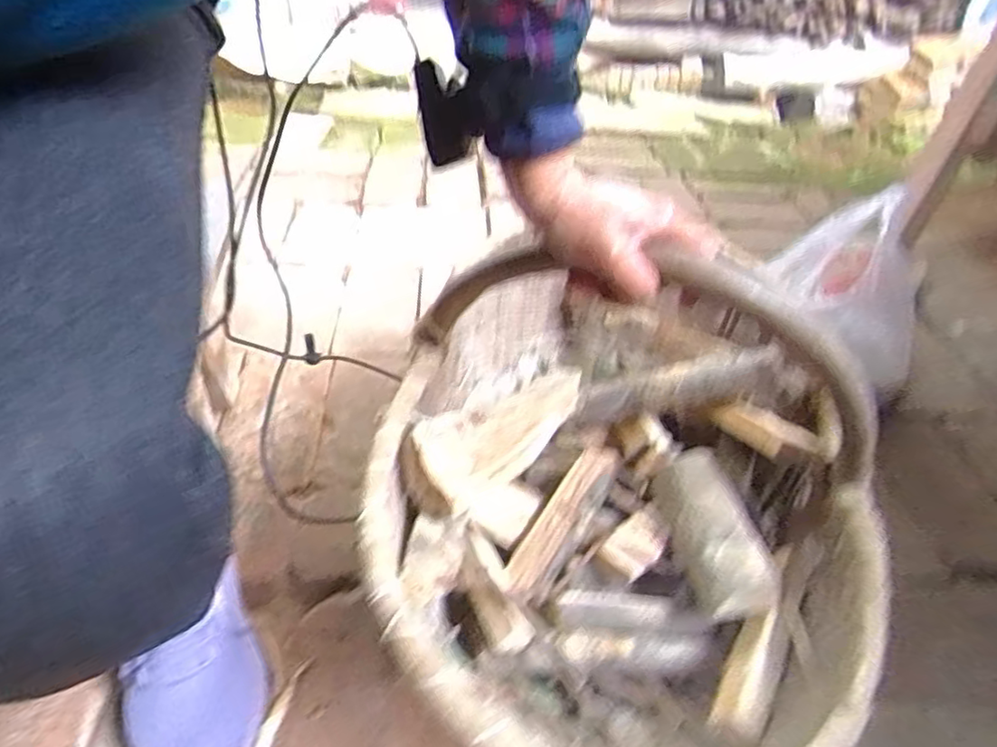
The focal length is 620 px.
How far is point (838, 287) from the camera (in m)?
0.856
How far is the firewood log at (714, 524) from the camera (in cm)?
52.2
